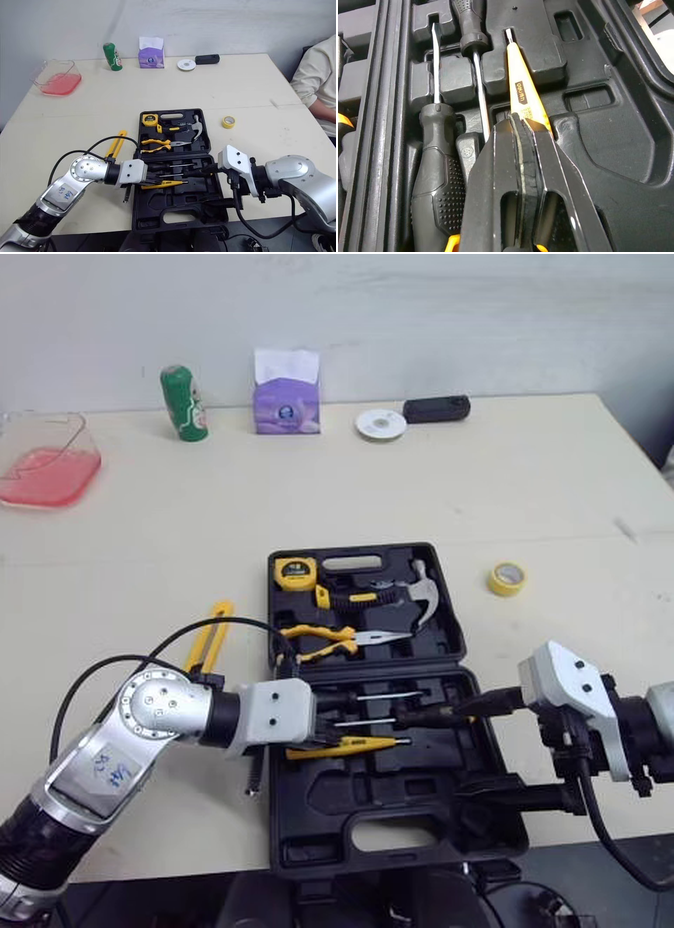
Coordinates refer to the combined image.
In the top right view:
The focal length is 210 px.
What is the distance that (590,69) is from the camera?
13.1cm

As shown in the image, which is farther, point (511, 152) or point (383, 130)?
point (383, 130)

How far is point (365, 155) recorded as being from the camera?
0.110 m

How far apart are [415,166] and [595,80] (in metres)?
0.117

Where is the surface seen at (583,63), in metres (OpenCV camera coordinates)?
(0.051, -0.041, 0.134)

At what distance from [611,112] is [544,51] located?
0.174ft

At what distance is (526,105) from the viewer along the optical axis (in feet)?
0.339

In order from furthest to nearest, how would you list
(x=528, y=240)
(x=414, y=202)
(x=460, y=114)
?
(x=460, y=114)
(x=414, y=202)
(x=528, y=240)

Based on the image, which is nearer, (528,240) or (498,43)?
(528,240)

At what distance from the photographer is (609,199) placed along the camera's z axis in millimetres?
93

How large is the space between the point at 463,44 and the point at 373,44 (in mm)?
69

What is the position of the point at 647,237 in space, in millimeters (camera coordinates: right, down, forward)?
(60, 48, 86)

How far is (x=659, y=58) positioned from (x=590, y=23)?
0.059 m

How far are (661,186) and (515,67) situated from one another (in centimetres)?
9.4

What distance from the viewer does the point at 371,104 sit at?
0.417ft

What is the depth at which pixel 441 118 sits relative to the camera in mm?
114

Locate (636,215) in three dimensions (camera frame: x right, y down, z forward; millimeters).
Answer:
(58, 40, 90)

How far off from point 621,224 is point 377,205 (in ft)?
0.372

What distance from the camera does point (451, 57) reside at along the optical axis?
137mm

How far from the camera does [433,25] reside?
0.158m

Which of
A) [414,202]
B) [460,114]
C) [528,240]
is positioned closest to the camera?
[528,240]

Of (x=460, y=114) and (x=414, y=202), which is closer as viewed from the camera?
(x=414, y=202)

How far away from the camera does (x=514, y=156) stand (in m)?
0.065
